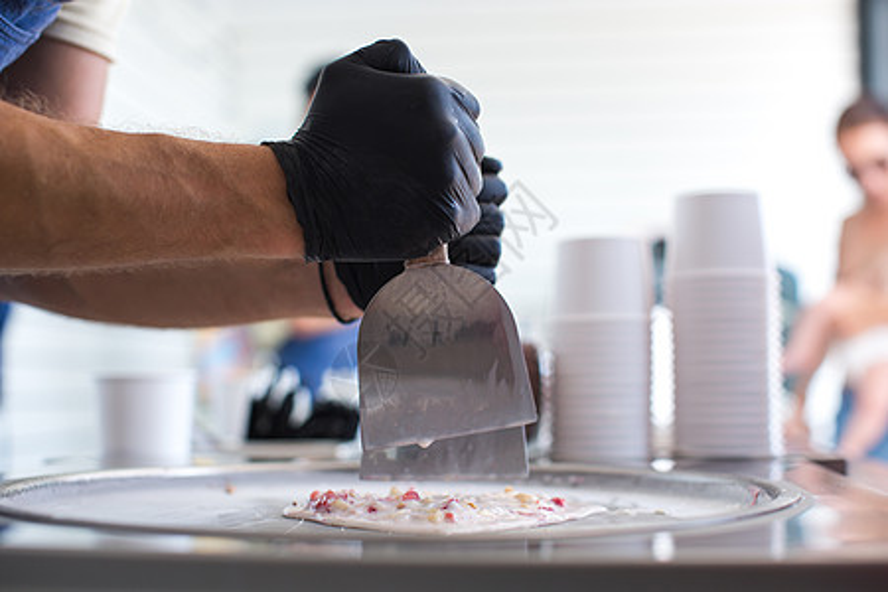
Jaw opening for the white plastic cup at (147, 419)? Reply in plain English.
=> That'd be about 3.9 in.
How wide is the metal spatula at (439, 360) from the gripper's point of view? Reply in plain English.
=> Approximately 3.9 in.
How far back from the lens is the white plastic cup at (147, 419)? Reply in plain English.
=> Somewhere near 50.4 in.
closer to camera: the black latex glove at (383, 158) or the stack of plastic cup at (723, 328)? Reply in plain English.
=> The black latex glove, it seems.
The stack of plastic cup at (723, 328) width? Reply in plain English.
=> Somewhere near 3.5 in.
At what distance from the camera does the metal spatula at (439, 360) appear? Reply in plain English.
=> 35.2 in or so.
